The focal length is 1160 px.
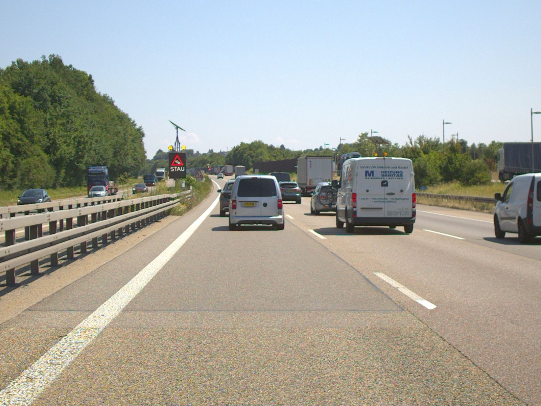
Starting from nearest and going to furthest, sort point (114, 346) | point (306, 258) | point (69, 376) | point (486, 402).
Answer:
point (486, 402)
point (69, 376)
point (114, 346)
point (306, 258)

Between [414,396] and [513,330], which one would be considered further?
[513,330]

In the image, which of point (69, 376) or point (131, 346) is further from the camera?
point (131, 346)

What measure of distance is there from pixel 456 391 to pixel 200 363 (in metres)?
2.33

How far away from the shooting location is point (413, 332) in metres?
12.0

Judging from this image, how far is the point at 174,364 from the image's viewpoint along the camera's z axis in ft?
32.0

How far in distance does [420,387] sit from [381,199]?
24606mm

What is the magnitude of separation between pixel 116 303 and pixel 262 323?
2.58 m

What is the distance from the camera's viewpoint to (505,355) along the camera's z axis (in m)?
10.4

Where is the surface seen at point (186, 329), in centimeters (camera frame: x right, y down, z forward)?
(-88, 132, 1214)

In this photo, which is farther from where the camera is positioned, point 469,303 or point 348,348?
point 469,303

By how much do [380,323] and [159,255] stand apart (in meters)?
11.8

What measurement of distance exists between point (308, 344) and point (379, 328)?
5.12 ft

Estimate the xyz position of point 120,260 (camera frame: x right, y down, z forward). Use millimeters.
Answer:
(-2944, 1119, 22752)

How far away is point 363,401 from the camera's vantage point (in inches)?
324

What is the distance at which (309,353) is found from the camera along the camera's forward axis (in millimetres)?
10400

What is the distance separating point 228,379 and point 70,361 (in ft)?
5.40

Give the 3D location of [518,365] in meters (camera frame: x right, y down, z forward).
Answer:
(2.09, 1.36, 9.80)

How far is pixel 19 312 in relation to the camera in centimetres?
1361

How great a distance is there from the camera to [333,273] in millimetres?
19204

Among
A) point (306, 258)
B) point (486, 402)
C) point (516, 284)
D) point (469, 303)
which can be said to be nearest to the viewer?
point (486, 402)

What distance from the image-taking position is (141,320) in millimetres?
12805

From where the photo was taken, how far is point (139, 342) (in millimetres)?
11145
